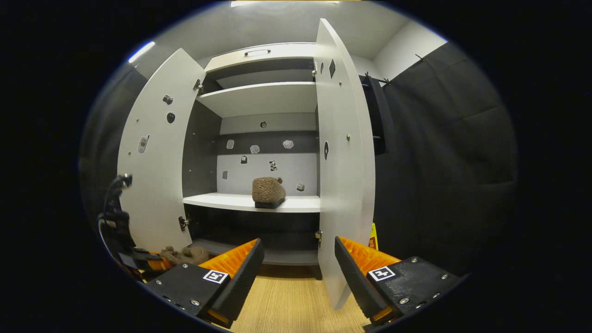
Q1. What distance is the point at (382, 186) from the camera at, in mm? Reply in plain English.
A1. The depth of the point at (382, 186) is 831 millimeters.

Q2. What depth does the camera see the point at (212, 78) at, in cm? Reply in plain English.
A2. Along the camera's viewing axis, the point at (212, 78) is 48.1 centimeters out.

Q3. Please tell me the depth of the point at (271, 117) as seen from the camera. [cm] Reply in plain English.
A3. In this image, the depth of the point at (271, 117) is roughly 72.9 centimeters.

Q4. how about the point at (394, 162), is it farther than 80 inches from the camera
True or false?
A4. False.

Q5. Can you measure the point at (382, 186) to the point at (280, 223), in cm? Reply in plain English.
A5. The actual distance between the point at (382, 186) and the point at (280, 223) is close to 67.1 centimeters.

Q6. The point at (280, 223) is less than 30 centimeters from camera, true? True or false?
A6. False.

